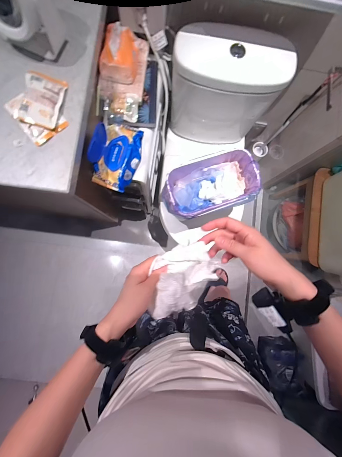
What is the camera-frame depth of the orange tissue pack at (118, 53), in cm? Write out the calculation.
Opposite edges: (126, 27), (115, 82)
Physical size parallel to the image plane ≈ 15.8 cm
Size in pixels = √((126 − 115)² + (82 − 27)²) = 56 px
Focal length ≈ 220 px
Depth = focal length × physical size ÷ size in pixels = 220 × 15.8 ÷ 56 = 62.1 cm
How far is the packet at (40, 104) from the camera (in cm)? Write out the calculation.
Opposite edges: (47, 75), (33, 124)
Physical size parallel to the image plane ≈ 11.5 cm
Size in pixels = √((47 − 33)² + (124 − 75)²) = 51 px
Depth = focal length × physical size ÷ size in pixels = 220 × 11.5 ÷ 51 = 49.6 cm
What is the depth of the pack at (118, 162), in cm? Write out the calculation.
Opposite edges: (122, 125), (104, 187)
Physical size parallel to the image plane ≈ 18.6 cm
Size in pixels = √((122 − 104)² + (187 − 125)²) = 65 px
Depth = focal length × physical size ÷ size in pixels = 220 × 18.6 ÷ 65 = 63.0 cm
